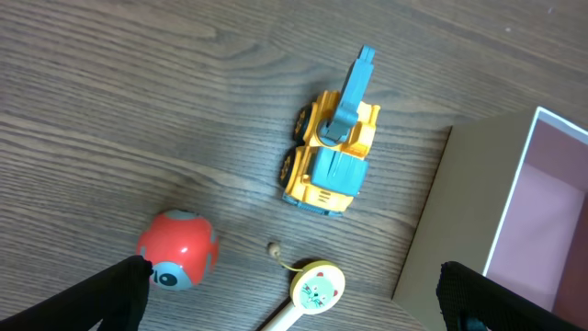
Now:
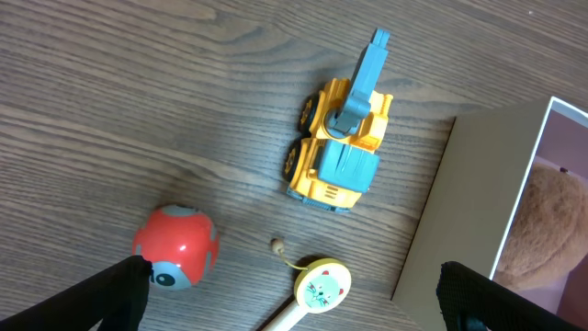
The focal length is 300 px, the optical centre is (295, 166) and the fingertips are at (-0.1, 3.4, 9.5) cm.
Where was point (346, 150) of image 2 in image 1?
[336, 157]
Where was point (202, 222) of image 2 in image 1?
[203, 225]
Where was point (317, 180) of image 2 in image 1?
[310, 185]
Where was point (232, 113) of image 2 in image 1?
[231, 124]
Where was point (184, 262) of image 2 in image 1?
[185, 263]
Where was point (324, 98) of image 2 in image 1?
[317, 109]
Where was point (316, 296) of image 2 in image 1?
[311, 297]
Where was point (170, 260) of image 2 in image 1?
[173, 261]
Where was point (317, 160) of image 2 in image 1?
[310, 166]
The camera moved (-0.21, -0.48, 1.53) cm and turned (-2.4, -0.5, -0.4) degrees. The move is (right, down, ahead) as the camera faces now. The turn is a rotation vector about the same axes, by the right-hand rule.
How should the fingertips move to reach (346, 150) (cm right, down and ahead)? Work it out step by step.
In image 1: (336, 157)
Lens distortion: small
With the camera's turn undone = (336, 157) rotated by (2.4, 0.5, 0.4) degrees = (339, 145)
Shift in x = 339 - 346 = -7 px, too small to triangulate
Estimated depth ≈ 19.6 cm
Right of the camera = (x - centre x) * depth / focal length = (346 - 295) * 19.6 / 300 = 3.3 cm
Down from the camera = (y - centre y) * depth / focal length = (150 - 166) * 19.6 / 300 = -1.0 cm
Offset = (right, down, depth) - fingertips = (3.3, -1.0, 19.6) - (-0.1, 3.4, 9.5) = (3.4, -4.4, 10.1) cm
If I closed now, would that point be between the fingertips? no
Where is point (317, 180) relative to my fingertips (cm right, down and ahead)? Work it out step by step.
In image 1: (310, 185)
Lens distortion: small
With the camera's turn undone = (310, 185) rotated by (2.4, 0.5, 0.4) degrees = (313, 173)
Shift in y = 173 - 180 = -7 px, too small to triangulate
Estimated depth ≈ 21.6 cm
Right of the camera = (x - centre x) * depth / focal length = (317 - 295) * 21.6 / 300 = 1.6 cm
Down from the camera = (y - centre y) * depth / focal length = (180 - 166) * 21.6 / 300 = 1.0 cm
Offset = (right, down, depth) - fingertips = (1.6, 1.0, 21.6) - (-0.1, 3.4, 9.5) = (1.7, -2.4, 12.1) cm
If I closed now, would that point be between the fingertips? no
